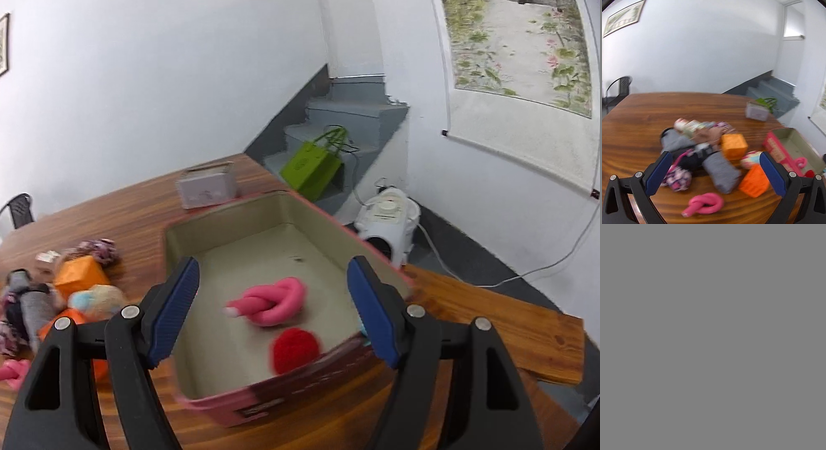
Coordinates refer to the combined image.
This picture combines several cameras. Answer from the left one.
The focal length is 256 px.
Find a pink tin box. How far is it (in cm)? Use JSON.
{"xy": [278, 405], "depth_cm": 12.7}
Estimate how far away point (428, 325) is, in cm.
6.0
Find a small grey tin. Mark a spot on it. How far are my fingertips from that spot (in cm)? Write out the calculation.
Where the fingertips would meet: at (274, 263), depth ≈ 12.9 cm
Small grey tin: at (207, 192), depth ≈ 47.5 cm
Ahead = object depth - fingertip depth = 47.5 - 12.9 = 34.6 cm
Right of the fingertips ≈ -12.4 cm
Down from the fingertips ≈ -3.7 cm
Distance = √(ahead² + right² + down²) = √(34.6² + (-12.4)² + (-3.7)²) = 36.9 cm
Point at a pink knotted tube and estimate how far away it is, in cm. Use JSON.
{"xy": [271, 303], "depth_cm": 21.8}
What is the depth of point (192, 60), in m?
1.625
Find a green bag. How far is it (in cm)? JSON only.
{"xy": [311, 170], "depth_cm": 117.2}
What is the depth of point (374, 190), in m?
1.288
